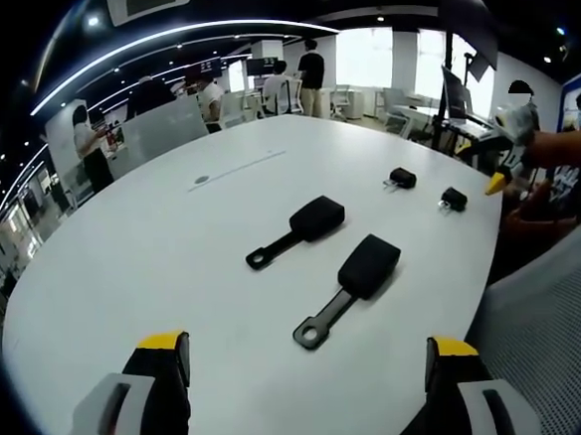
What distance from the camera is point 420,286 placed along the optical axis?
21.8 cm

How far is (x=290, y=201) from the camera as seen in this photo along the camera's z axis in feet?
1.268

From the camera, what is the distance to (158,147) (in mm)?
923

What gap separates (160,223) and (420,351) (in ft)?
1.582

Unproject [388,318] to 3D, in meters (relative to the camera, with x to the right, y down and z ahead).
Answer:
(0.107, 0.110, 0.195)

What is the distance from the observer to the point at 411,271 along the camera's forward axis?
0.238m

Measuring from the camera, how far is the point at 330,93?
3.576 meters

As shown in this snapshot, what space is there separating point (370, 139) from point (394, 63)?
404.0 centimetres

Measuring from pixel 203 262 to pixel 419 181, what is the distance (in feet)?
1.547

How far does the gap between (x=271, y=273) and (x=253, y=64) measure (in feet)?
12.738

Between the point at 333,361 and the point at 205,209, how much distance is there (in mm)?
352

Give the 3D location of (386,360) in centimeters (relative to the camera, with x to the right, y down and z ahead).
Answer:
(9.4, 14.1, 15.8)

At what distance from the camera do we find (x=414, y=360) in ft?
0.492

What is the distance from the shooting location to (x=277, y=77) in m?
2.552

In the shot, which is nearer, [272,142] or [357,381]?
[357,381]

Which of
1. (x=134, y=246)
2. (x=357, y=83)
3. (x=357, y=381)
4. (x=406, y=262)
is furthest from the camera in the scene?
(x=357, y=83)

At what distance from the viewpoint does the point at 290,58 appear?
396.2 cm

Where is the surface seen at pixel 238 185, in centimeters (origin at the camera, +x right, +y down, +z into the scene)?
(-11.7, -7.3, 46.0)

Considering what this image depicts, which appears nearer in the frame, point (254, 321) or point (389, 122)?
point (254, 321)

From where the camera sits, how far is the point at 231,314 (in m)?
0.220

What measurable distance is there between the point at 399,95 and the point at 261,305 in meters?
3.068

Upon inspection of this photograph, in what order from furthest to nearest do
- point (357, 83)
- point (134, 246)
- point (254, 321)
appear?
point (357, 83)
point (134, 246)
point (254, 321)

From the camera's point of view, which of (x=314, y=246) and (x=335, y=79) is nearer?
(x=314, y=246)
